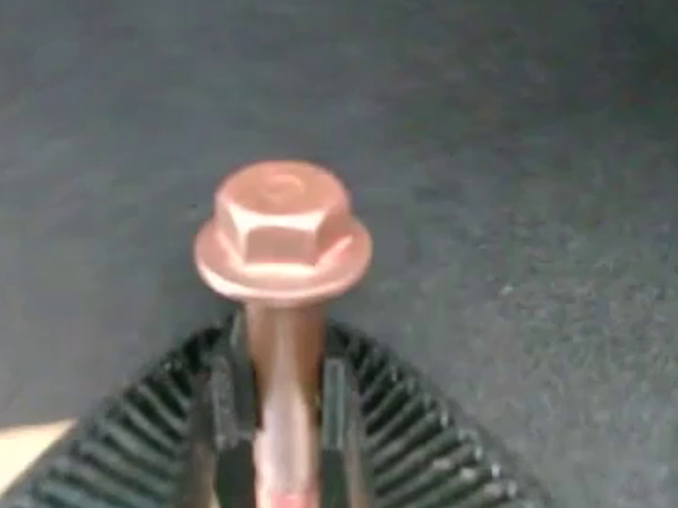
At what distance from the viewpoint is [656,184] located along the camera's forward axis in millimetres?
148

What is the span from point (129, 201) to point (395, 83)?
0.198ft

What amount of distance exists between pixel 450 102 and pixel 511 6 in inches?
0.77

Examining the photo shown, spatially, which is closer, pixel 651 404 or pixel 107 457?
pixel 107 457

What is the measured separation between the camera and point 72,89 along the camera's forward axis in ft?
0.545

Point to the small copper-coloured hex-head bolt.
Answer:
[284, 243]

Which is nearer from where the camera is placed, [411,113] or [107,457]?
[107,457]

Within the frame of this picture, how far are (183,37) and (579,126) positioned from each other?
0.075m

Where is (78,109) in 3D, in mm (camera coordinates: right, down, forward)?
(-52, -29, 168)

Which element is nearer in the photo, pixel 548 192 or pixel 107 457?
pixel 107 457

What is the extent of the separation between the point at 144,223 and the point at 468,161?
68 millimetres

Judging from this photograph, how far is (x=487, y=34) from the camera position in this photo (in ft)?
0.475

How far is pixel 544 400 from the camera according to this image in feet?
0.551

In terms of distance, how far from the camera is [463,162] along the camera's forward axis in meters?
0.154

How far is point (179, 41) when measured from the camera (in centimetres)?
15.7

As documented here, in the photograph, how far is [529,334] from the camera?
0.163 m

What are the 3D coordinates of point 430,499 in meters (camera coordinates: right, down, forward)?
(0.010, 0.026, 0.091)

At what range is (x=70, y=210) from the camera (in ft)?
0.578
